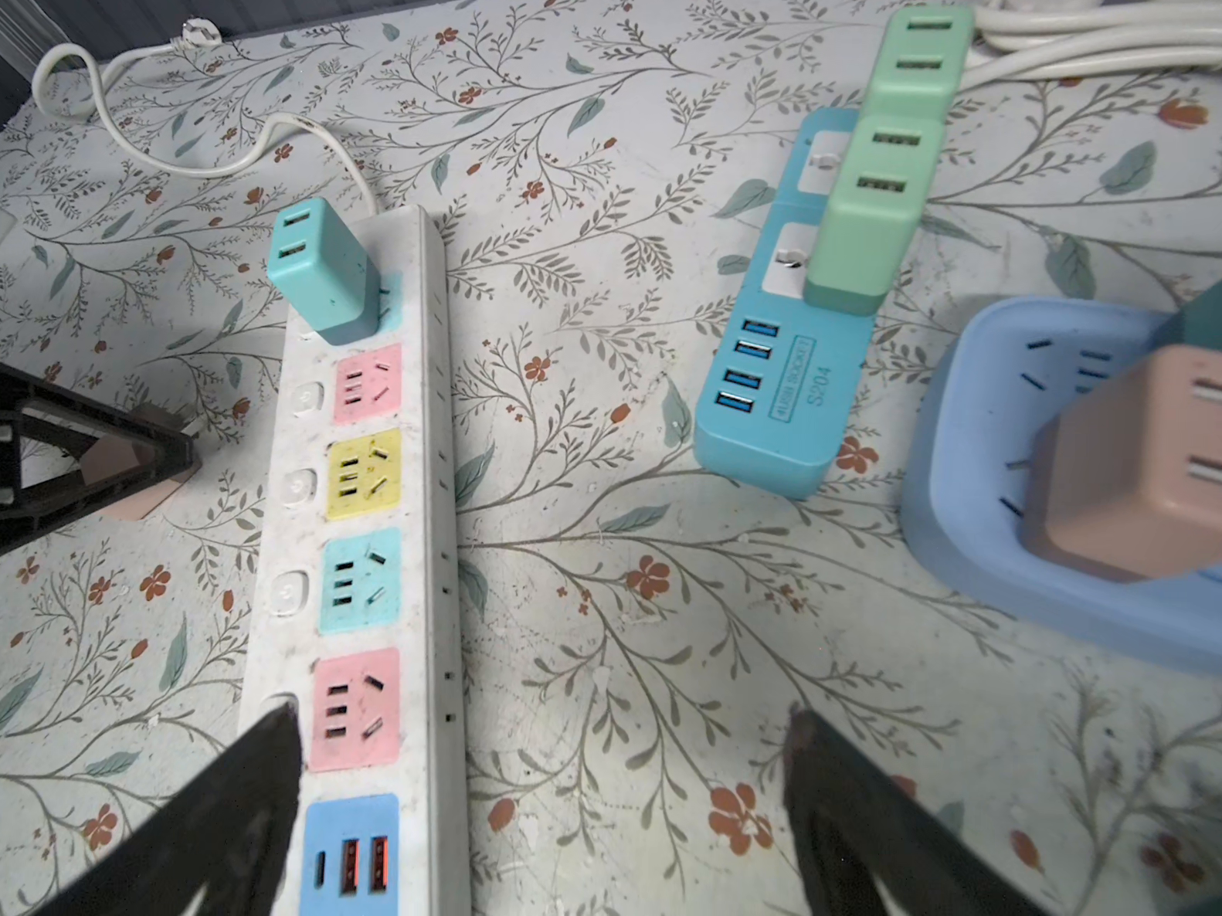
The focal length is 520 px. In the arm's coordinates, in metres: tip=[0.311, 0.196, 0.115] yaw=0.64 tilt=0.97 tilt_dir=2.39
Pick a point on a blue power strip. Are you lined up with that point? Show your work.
Blue power strip: pixel (783, 373)
Going straight down, the gripper lands at: (612, 733)
Offset right in the picture ≈ 0.074 m
Offset up in the picture ≈ 0.108 m
Picture right, in the arm's axes = (cos(yaw), sin(yaw)) = (cos(0.64), sin(0.64)) = (0.802, 0.597)
Picture up, in the arm's axes = (-sin(yaw), cos(yaw)) = (-0.597, 0.802)
Move = offset right × picture right + offset up × picture up = 0.074 × (0.802, 0.597) + 0.108 × (-0.597, 0.802) = (-0.005, 0.131) m
Goal = tip + move = (0.311, 0.196) + (-0.005, 0.131) = (0.306, 0.327) m
Length of the move = √((-0.005)² + 0.131²) = 0.131 m
Lined up (within 0.02 m)? 0.131 ≥ 0.02, so no
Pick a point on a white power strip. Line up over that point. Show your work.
White power strip: pixel (330, 592)
Going straight down, the gripper lands at: (612, 733)
Offset right in the picture ≈ -0.102 m
Offset up in the picture ≈ 0.046 m
Picture right, in the arm's axes = (cos(yaw), sin(yaw)) = (cos(0.64), sin(0.64)) = (0.802, 0.597)
Picture up, in the arm's axes = (-sin(yaw), cos(yaw)) = (-0.597, 0.802)
Move = offset right × picture right + offset up × picture up = -0.102 × (0.802, 0.597) + 0.046 × (-0.597, 0.802) = (-0.109, -0.024) m
Goal = tip + move = (0.311, 0.196) + (-0.109, -0.024) = (0.202, 0.172) m
Length of the move = √((-0.109)² + (-0.024)²) = 0.112 m
Already lined up (within 0.02 m)? 0.112 ≥ 0.02, so no
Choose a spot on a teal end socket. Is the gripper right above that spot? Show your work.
Teal end socket: pixel (320, 267)
Going straight down, the gripper lands at: (612, 733)
Offset right in the picture ≈ -0.098 m
Offset up in the picture ≈ 0.156 m
Picture right, in the arm's axes = (cos(yaw), sin(yaw)) = (cos(0.64), sin(0.64)) = (0.802, 0.597)
Picture up, in the arm's axes = (-sin(yaw), cos(yaw)) = (-0.597, 0.802)
Move = offset right × picture right + offset up × picture up = -0.098 × (0.802, 0.597) + 0.156 × (-0.597, 0.802) = (-0.172, 0.067) m
Goal = tip + move = (0.311, 0.196) + (-0.172, 0.067) = (0.139, 0.263) m
Length of the move = √((-0.172)² + 0.067²) = 0.185 m
Lined up (within 0.02 m)? 0.185 ≥ 0.02, so no
